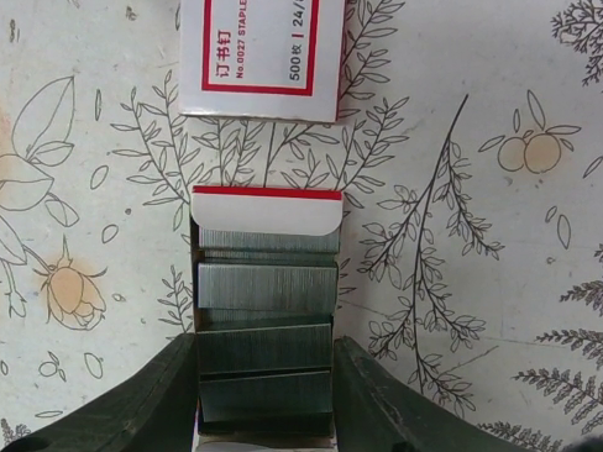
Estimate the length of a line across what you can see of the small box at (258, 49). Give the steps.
True span ≈ 3.8 cm
Opposite edges: (180, 49), (341, 51)
Span in pixels = √((341 - 180)² + (51 - 49)²) = 161 px
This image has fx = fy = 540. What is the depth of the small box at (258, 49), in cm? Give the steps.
Depth = focal length × true span / span in pixels = 540 × 3.8 / 161 = 12.7 cm
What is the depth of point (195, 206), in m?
0.13
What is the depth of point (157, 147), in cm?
14.3
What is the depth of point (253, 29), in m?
0.12
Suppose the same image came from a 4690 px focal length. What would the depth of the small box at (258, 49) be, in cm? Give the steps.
Depth = focal length × true span / span in pixels = 4690 × 3.8 / 161 = 110.7 cm
